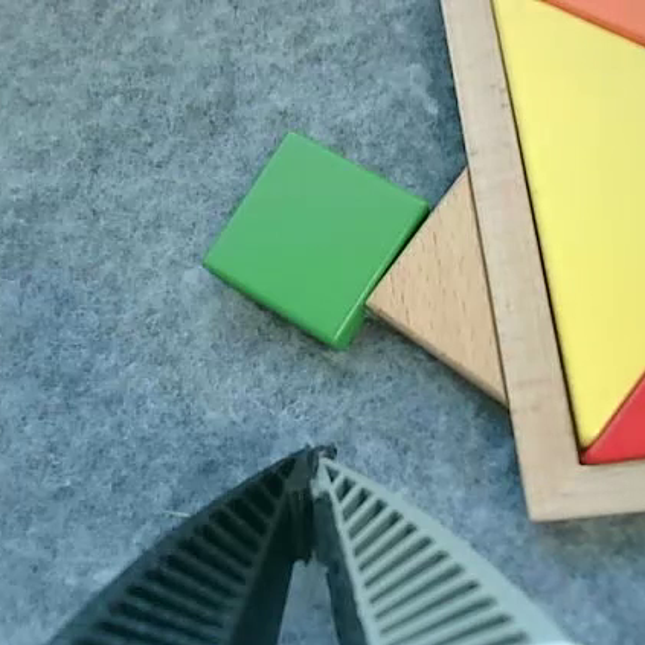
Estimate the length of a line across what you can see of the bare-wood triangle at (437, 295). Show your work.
Real size ≈ 2.4 cm
Edges: (368, 307), (487, 287)
Size in pixels = √((487 − 368)² + (307 − 287)²) = 121 px
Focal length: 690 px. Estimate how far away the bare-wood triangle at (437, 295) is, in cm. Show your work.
Distance from the camera = focal length × real size / size in pixels = 690 × 2.4 / 121 = 13.7 cm
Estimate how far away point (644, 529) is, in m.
0.13
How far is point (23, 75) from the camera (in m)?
0.19
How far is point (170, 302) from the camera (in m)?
0.16
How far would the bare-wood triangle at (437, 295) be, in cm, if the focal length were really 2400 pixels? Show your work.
Distance from the camera = focal length × real size / size in pixels = 2400 × 2.4 / 121 = 47.6 cm
